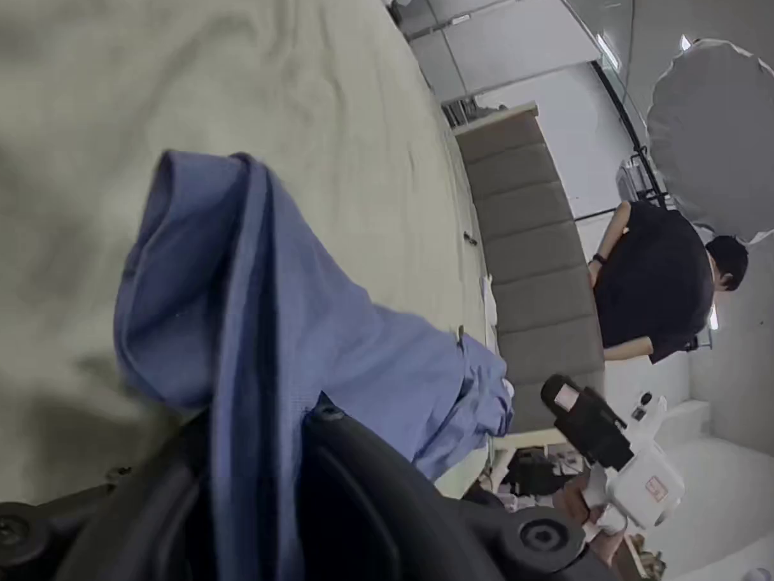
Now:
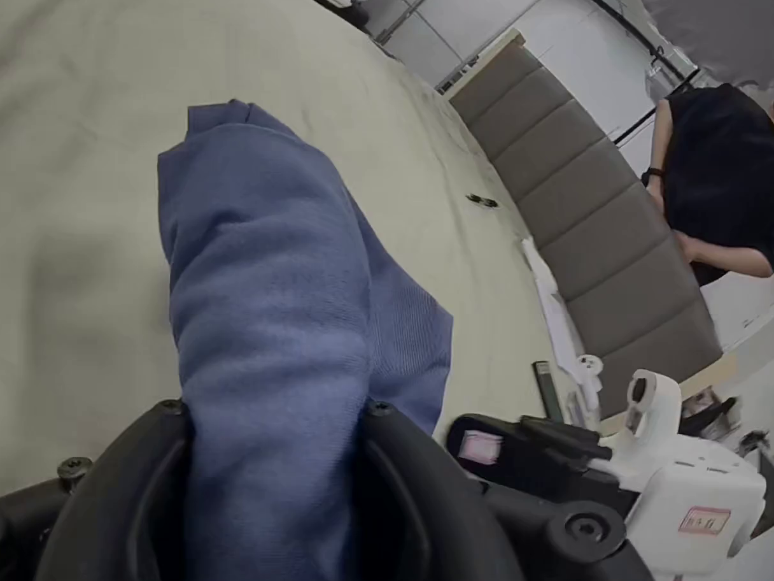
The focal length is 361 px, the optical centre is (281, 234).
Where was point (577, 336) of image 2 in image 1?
[500, 363]
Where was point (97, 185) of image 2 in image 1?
[358, 203]
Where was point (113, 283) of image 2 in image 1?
[371, 277]
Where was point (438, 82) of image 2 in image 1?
[442, 106]
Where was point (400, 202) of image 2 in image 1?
[439, 234]
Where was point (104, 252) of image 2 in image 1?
[366, 255]
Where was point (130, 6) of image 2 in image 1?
[330, 18]
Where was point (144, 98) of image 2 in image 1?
[359, 128]
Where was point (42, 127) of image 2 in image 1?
[330, 144]
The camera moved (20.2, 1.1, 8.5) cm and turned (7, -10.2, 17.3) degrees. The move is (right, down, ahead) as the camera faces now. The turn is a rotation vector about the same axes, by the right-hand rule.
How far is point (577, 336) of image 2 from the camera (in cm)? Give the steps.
In image 1: (500, 363)
Lens distortion: too large to triangulate
Depth ≈ 66.5 cm
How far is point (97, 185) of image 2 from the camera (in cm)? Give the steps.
In image 1: (358, 203)
Lens distortion: too large to triangulate
Depth ≈ 17.8 cm
